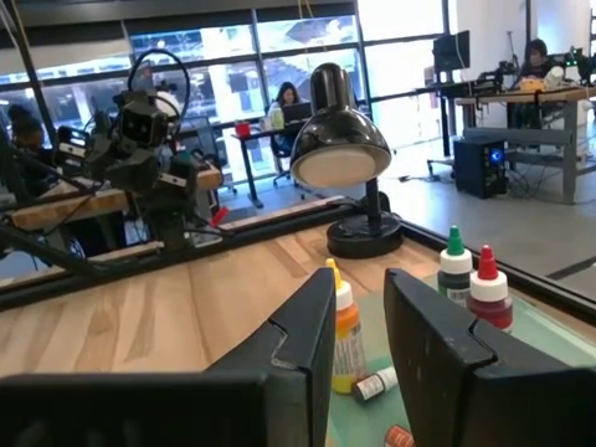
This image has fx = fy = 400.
1. Which sits in front relative to the camera, the point at (422, 308) or the point at (66, 94)?
The point at (422, 308)
2. Which sits in front relative to the camera, the point at (579, 71) or the point at (436, 401)?
The point at (436, 401)
3. Which sits in front relative to the camera, the point at (14, 195) or the point at (513, 204)?
The point at (14, 195)
4. Looking at this photo, what's the depth of the point at (592, 138), in m?
3.37m
5. Compute the norm of the vector from the point at (579, 71) to the point at (422, 308). Report lengths in m.
3.38m
6. The point at (592, 138) from the point at (513, 204), distance, in m?
1.06m
